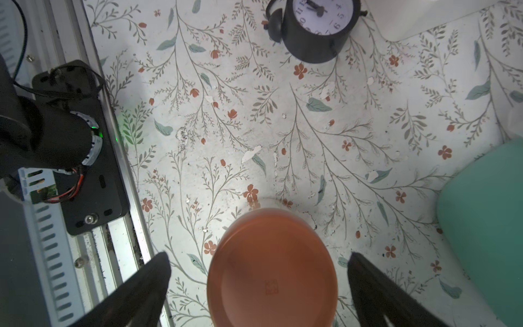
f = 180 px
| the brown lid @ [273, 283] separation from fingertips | 3.0 cm |
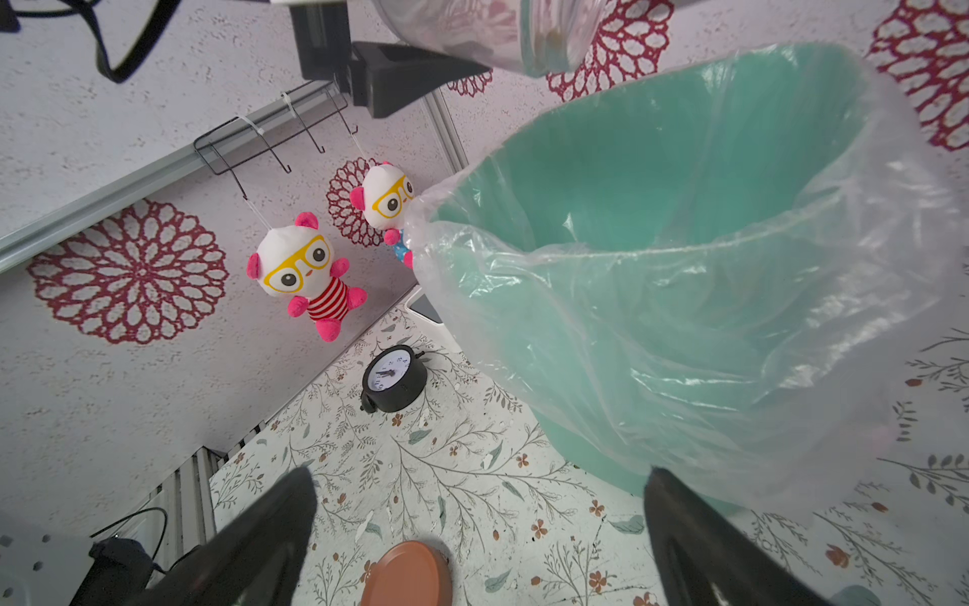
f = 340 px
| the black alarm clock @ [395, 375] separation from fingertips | 41.7 cm |
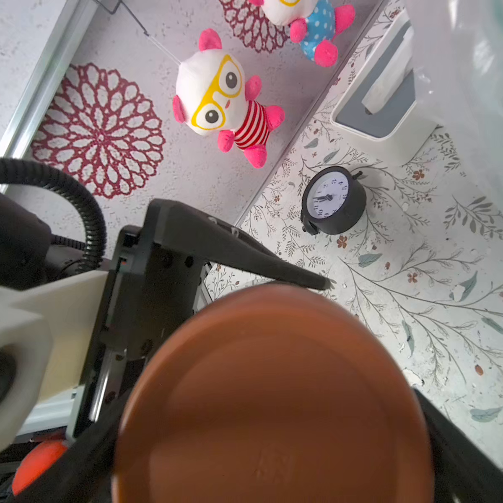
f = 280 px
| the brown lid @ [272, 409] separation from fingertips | 2.9 cm |
